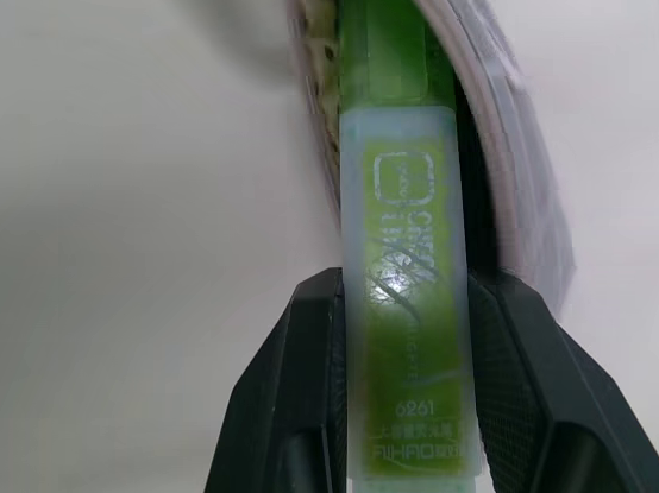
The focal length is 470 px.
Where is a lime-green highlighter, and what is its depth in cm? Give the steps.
Pixel: (414, 437)
Edges: (343, 245), (462, 242)
Apparent size = √((462 - 343)² + (245 - 242)²) = 119 px
True size ≈ 2.1 cm
Depth = focal length × true size / apparent size = 470 × 2.1 / 119 = 8.3 cm
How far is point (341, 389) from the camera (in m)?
0.075
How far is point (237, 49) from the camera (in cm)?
14.7
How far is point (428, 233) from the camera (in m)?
0.084
